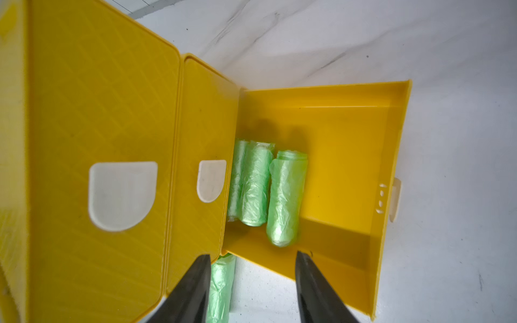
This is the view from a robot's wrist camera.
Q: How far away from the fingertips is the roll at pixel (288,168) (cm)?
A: 12.0 cm
